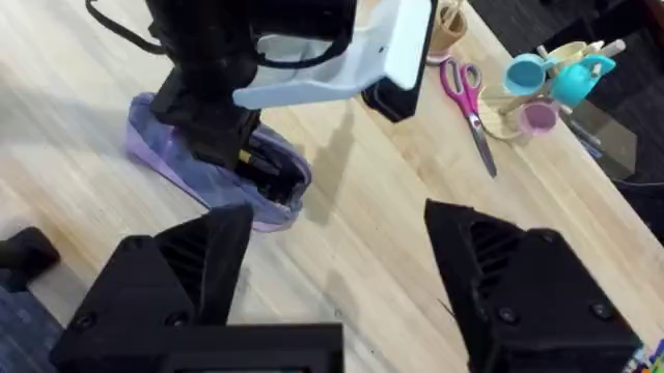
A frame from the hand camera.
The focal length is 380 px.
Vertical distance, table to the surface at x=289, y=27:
0.286 meters
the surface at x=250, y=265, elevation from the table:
0.000 meters
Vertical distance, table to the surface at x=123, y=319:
0.389 meters
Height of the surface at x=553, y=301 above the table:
0.418 meters
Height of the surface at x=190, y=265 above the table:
0.373 meters
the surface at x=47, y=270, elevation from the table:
0.000 meters
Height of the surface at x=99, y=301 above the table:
0.382 meters
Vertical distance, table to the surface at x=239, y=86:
0.237 meters
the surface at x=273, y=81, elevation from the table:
0.259 meters
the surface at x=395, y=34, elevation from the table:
0.319 meters
